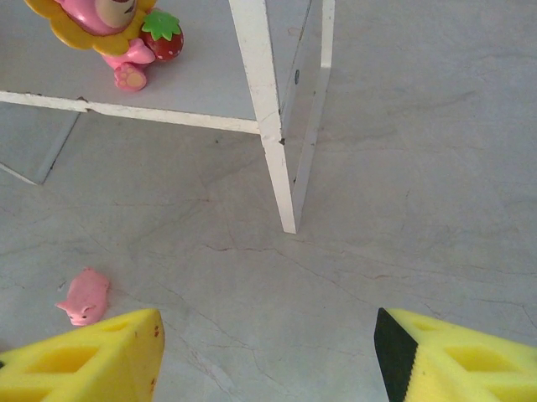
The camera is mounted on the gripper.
To look directly at the pink toy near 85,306, should a person sharing the camera's viewpoint turn left or right?
Left.

Suppose the lens faces south horizontally: is the pink toy more to the west or east of the image centre?
East.

A laser rangefinder at the camera fires one pulse that strikes both the strawberry near 161,33 and the pink toy. Does the reflection off the strawberry near 161,33 come back earlier?
Yes.

